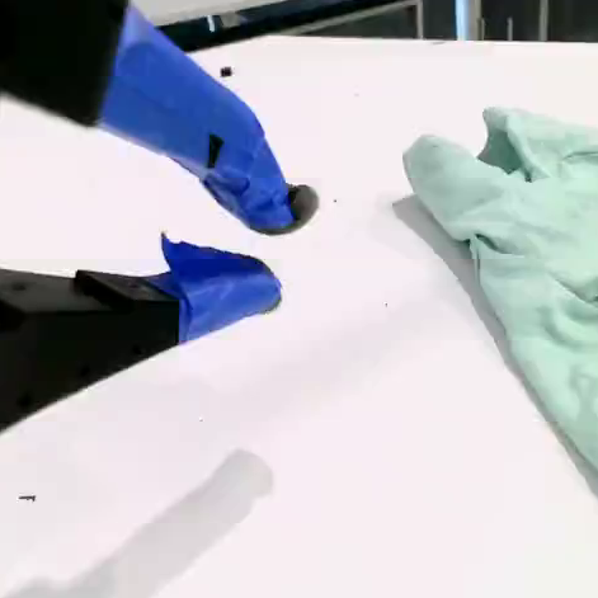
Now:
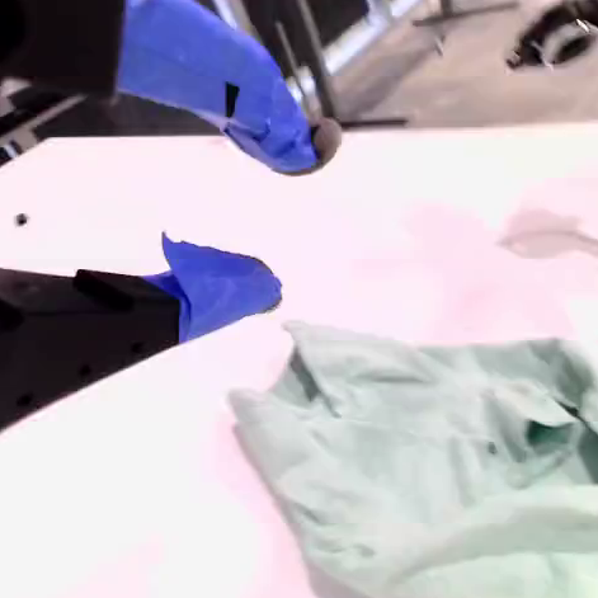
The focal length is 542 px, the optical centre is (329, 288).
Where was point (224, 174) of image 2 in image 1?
[434, 62]
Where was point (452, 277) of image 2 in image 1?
out of view
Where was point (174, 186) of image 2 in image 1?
[376, 66]
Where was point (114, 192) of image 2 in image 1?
[313, 66]
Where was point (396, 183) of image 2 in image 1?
out of view
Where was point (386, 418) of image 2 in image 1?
out of view
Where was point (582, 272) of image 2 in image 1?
out of view
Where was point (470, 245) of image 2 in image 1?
out of view
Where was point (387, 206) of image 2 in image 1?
out of view
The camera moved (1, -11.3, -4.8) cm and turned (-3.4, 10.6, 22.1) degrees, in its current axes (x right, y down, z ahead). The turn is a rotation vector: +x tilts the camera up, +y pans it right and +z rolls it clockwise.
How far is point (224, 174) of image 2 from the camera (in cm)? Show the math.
Match in image 1: (434, 62)
Lens distortion: too large to triangulate
Estimated depth ≈ 46.8 cm
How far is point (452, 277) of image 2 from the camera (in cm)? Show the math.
Match in image 1: out of view, so can't triangulate
Estimated depth ≈ 28.3 cm
